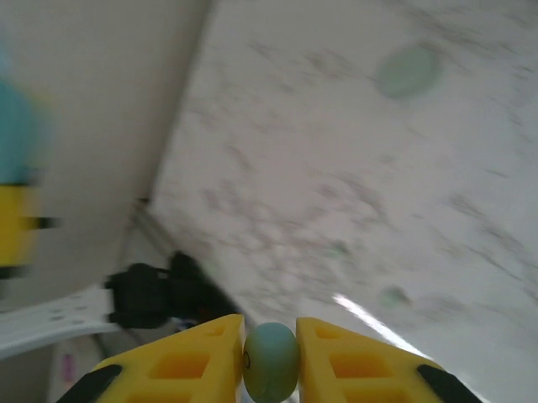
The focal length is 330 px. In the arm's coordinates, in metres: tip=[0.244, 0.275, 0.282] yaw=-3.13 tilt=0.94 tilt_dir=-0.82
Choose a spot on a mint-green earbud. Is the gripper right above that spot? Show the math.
Mint-green earbud: at (271, 361)
Going straight down, the gripper lands at: (270, 329)
Offset right in the picture ~ 0.009 m
Offset up in the picture ~ -0.005 m
Picture right, in the arm's axes = (cos(yaw), sin(yaw)) = (cos(-3.13), sin(-3.13)) = (-1.000, -0.012)
Picture up, in the arm's axes = (-sin(yaw), cos(yaw)) = (0.012, -1.000)
Move = offset right * picture right + offset up * picture up = 0.009 * (-1.000, -0.012) + (-0.005) * (0.012, -1.000) = (-0.009, 0.005) m
Goal = tip + move = (0.244, 0.275) + (-0.009, 0.005) = (0.235, 0.280) m
Distance to move = sqrt((-0.009)**2 + 0.005**2) = 0.010 m
Lined up (within 0.02 m)? 0.010 < 0.02, so yes
